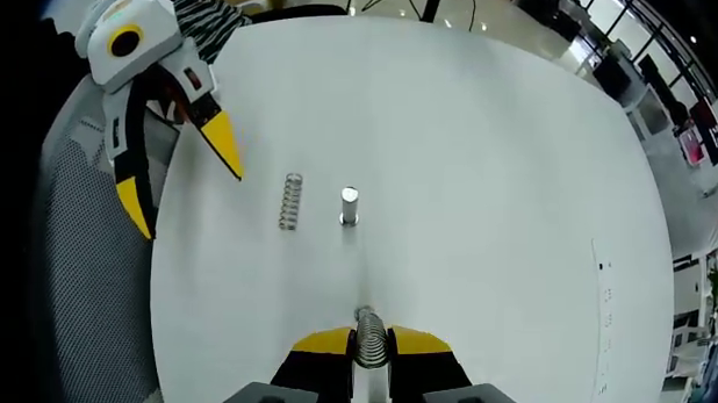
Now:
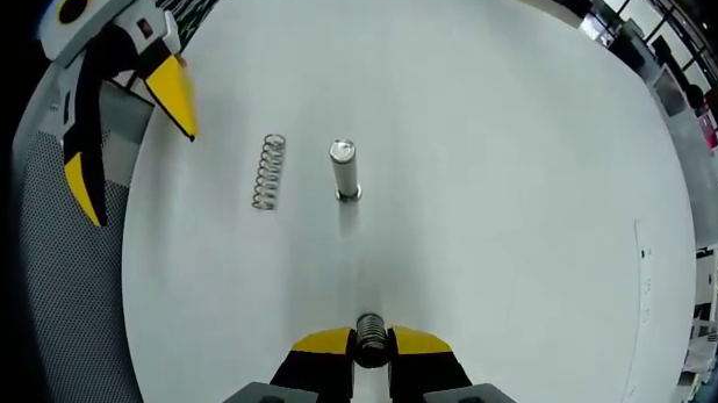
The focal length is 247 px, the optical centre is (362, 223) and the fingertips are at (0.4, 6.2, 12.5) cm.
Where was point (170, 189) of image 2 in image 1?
[200, 208]
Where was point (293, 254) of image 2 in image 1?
[308, 264]
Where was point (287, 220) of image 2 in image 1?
[303, 238]
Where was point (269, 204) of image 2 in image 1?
[290, 226]
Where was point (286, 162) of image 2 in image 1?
[302, 193]
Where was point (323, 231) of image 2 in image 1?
[329, 249]
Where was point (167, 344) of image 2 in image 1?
[193, 338]
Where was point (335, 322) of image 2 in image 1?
[335, 323]
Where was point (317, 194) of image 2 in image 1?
[326, 219]
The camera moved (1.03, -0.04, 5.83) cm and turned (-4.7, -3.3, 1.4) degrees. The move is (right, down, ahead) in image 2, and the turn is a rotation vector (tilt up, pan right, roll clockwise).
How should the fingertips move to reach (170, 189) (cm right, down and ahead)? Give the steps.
In image 1: (200, 208)
Lens distortion: too large to triangulate
Estimated depth ≈ 15.9 cm
Right of the camera ≈ -16.1 cm
Down from the camera ≈ -2.8 cm
Offset = (right, down, depth) - fingertips = (-16.1, -2.8, 15.9) - (0.4, 6.2, 12.5) = (-16.5, -9.0, 3.4) cm
Between the fingers? no
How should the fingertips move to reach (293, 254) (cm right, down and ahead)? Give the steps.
In image 1: (308, 264)
Lens distortion: small
With the camera's turn undone = (308, 264) rotated by (4.7, 3.3, -1.4) degrees = (324, 244)
Disparity in x = 324 - 293 = 31 px
Pixels from centre = 324 - 362 = -38 px
Depth = (focal length * move right - pixels from centre * move ahead) / disparity = (247 * 1.03 - (-38) * 5.83) / 31 = (254.41 - (-221.54)) / 31 = 475.95 / 31 = 15.4 cm
Right of the camera ≈ -4.5 cm
Down from the camera ≈ 2.0 cm
Offset = (right, down, depth) - fingertips = (-4.5, 2.0, 15.4) - (0.4, 6.2, 12.5) = (-4.9, -4.2, 2.9) cm
Between the fingers? no
